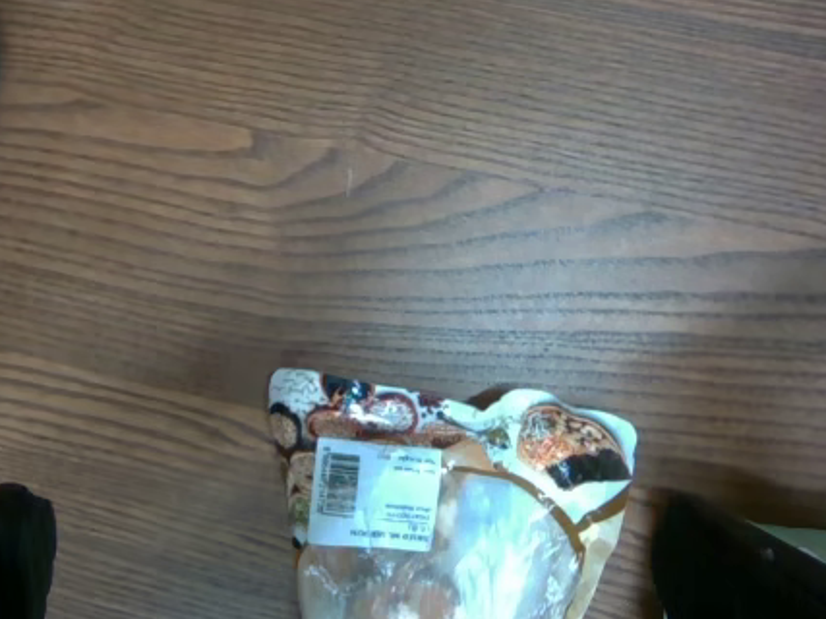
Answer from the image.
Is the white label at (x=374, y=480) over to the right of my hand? Yes
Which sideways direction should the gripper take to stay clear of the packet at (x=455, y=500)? Left
